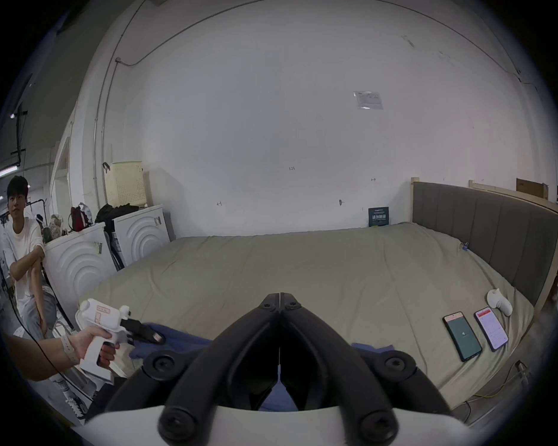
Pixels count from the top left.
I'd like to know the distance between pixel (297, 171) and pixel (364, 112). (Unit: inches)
28.0
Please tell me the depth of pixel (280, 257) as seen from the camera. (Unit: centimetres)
83.6
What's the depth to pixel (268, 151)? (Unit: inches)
47.3
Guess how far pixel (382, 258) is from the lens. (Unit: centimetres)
64.0
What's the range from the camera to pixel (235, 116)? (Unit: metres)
1.169
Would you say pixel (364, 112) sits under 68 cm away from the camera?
no
